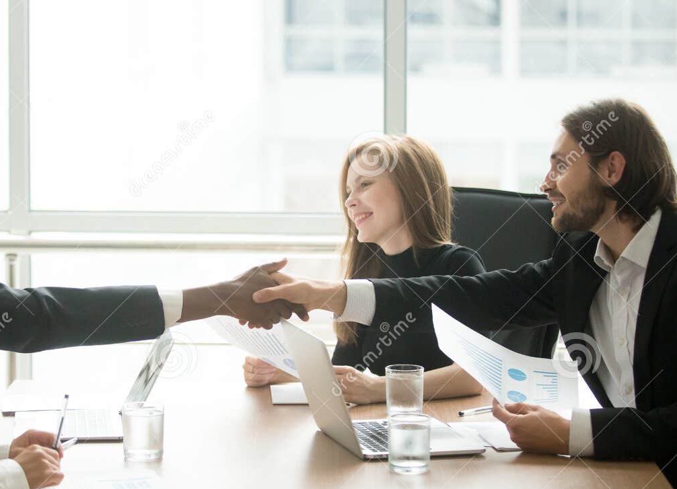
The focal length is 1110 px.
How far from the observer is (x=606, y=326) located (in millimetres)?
2365

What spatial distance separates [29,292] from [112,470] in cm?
62

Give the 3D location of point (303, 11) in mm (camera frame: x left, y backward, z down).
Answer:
(138, -4342, -905)

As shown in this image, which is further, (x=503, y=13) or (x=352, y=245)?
(x=503, y=13)

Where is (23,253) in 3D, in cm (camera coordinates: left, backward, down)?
(114, -398, 3)

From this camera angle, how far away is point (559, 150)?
7.99 feet

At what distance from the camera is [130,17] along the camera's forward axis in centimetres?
440

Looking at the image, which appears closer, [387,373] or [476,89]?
[387,373]

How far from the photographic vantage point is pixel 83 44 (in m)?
4.37

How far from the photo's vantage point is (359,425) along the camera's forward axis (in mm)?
2110

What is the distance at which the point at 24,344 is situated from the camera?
7.54ft

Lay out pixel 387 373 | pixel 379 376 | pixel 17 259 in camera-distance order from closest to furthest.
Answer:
pixel 387 373, pixel 379 376, pixel 17 259

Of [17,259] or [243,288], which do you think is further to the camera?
[17,259]

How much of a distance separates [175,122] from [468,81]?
3.78 feet

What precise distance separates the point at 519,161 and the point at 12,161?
77.4 inches

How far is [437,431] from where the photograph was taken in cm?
206

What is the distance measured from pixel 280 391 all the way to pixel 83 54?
2.40m

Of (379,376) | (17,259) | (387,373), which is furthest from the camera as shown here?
(17,259)

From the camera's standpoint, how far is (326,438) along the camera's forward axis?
205 cm

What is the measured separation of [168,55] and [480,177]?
4.34ft

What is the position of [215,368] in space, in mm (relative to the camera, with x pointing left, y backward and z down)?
(426, -3844, 430)

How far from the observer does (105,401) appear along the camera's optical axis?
232cm

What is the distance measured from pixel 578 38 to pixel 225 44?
1.37 meters
